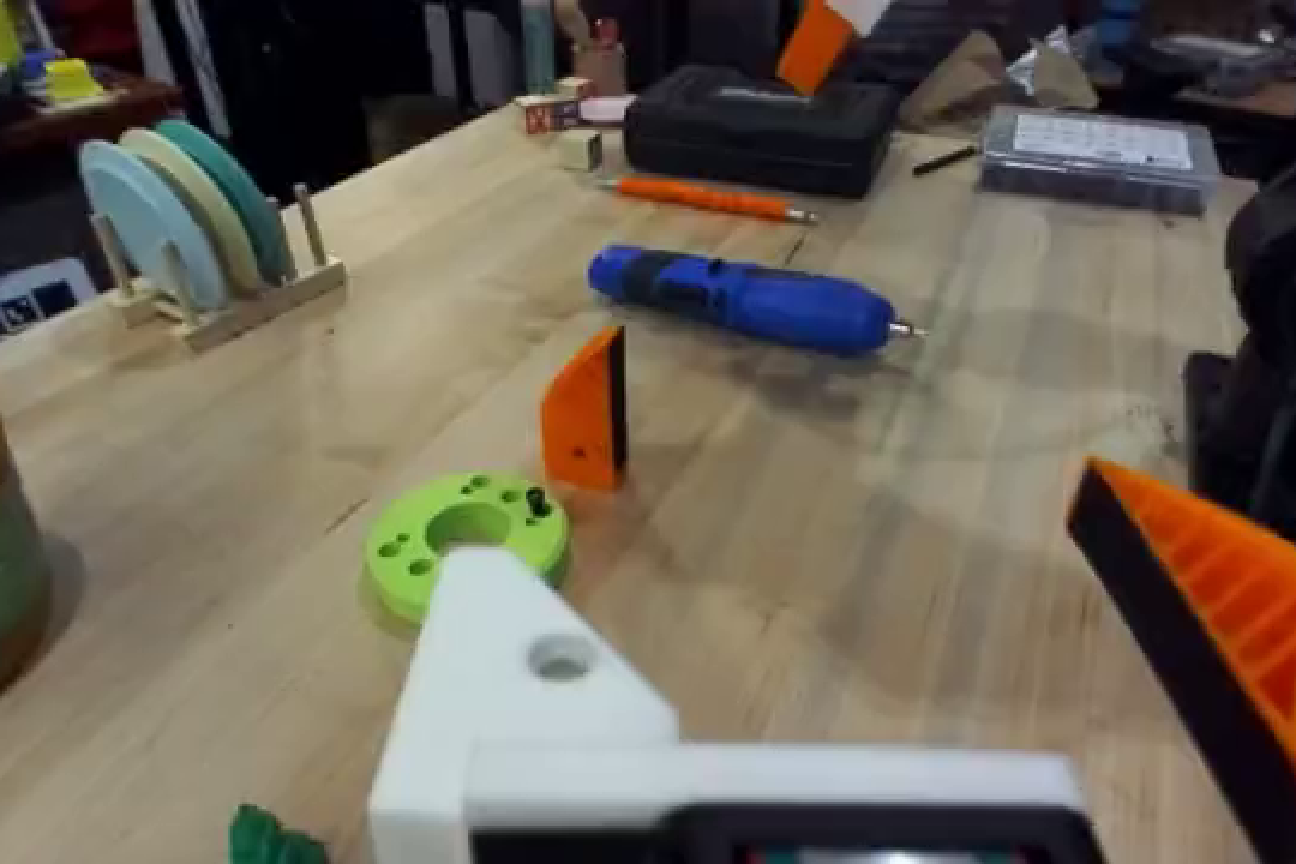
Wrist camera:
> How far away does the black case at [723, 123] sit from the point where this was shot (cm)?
77.6 centimetres.
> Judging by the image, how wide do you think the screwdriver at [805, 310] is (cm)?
About 4.3 centimetres across.
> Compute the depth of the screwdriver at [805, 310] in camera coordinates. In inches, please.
About 21.2 inches from the camera.
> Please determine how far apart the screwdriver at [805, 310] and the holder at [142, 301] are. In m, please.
Best guess: 0.437 metres.
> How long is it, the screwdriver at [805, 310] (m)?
That's around 0.228 metres.
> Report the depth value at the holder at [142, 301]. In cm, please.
It's about 58.3 centimetres away.
